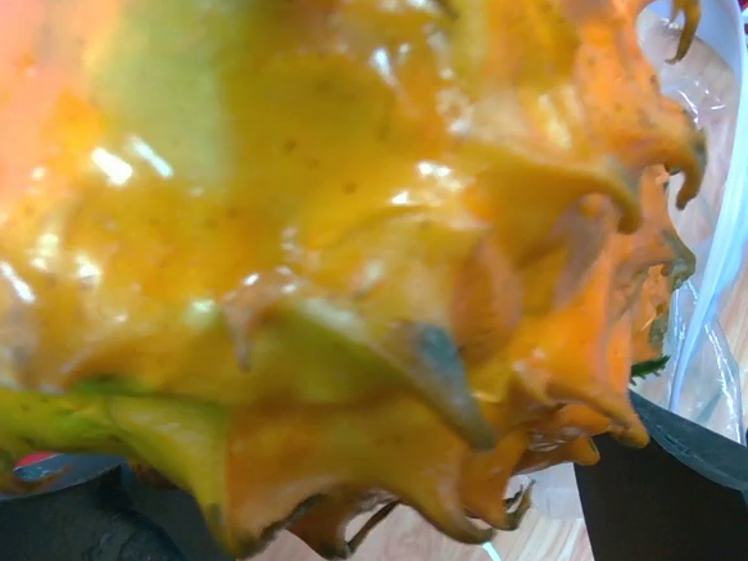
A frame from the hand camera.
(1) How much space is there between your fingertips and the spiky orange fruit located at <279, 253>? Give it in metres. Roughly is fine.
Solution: ~0.10 metres.
